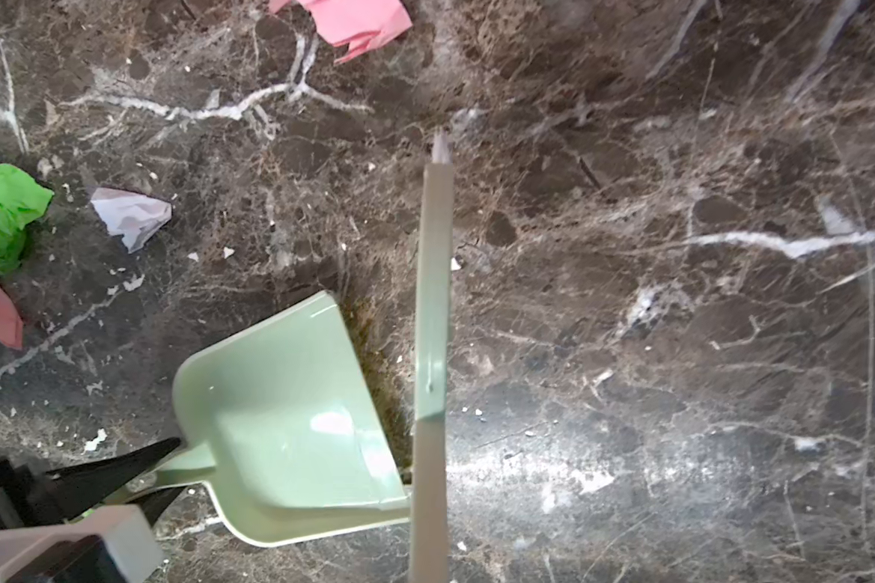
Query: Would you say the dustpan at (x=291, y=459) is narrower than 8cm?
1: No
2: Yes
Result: 1
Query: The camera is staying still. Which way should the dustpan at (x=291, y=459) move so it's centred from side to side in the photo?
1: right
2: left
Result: 1
